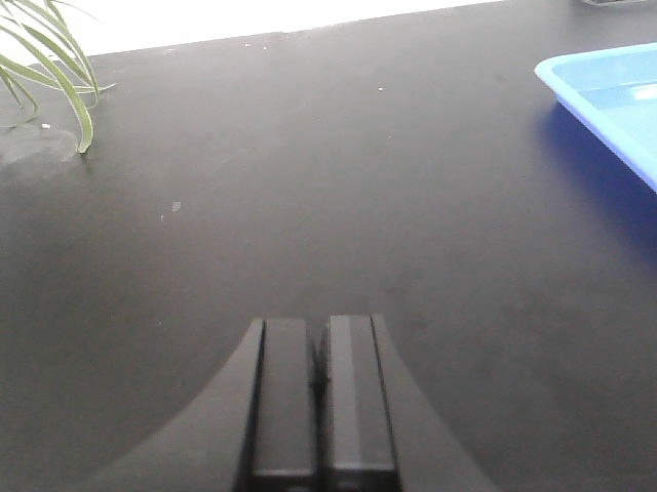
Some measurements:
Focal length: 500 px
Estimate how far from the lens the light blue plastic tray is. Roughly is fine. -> 46 centimetres
